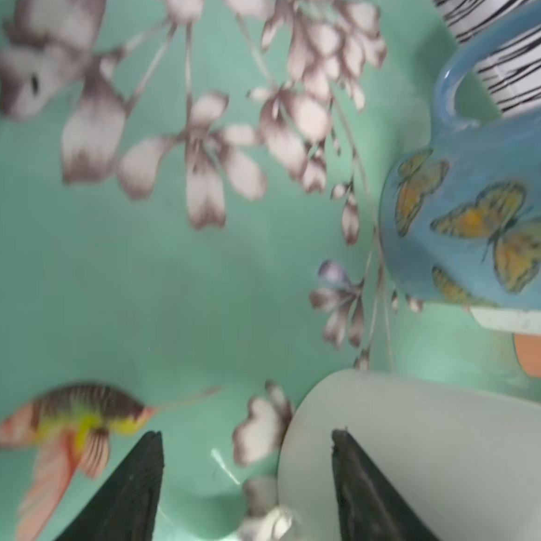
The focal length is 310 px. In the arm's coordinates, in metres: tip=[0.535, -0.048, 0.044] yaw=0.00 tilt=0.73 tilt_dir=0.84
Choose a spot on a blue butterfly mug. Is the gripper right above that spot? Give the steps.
Blue butterfly mug: at (530, 216)
Where the gripper would land: (208, 408)
Error right in the picture ≈ 0.097 m
Error up in the picture ≈ 0.068 m
Picture right, in the arm's axes = (cos(yaw), sin(yaw)) = (cos(0.00), sin(0.00)) = (1.000, 0.000)
Picture up, in the arm's axes = (-sin(yaw), cos(yaw)) = (0.000, 1.000)
Move = error right × picture right + error up × picture up = 0.097 × (1.000, 0.000) + 0.068 × (0.000, 1.000) = (0.097, 0.068) m
Goal = tip + move = (0.535, -0.048) + (0.097, 0.068) = (0.632, 0.020) m
Distance to move = √(0.097² + 0.068²) = 0.118 m
Lined up (within 0.02 m)? 0.118 ≥ 0.02, so no
